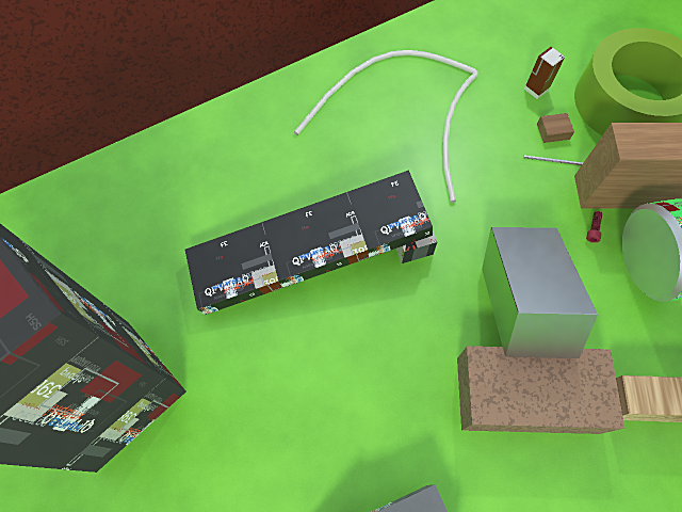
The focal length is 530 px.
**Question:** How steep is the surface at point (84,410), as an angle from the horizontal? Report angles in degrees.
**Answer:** 90°

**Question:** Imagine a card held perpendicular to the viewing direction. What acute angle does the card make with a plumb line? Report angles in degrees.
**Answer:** 66°

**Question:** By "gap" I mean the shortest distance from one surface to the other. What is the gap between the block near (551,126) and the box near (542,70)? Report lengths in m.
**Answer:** 0.032 m

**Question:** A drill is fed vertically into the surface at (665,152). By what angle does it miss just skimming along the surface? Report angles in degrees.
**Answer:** 90°

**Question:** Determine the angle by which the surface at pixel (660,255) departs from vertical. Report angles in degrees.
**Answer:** 0°

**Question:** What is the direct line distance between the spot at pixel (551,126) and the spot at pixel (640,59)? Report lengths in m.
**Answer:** 0.130 m

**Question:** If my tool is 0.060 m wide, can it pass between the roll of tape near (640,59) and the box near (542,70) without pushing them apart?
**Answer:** no

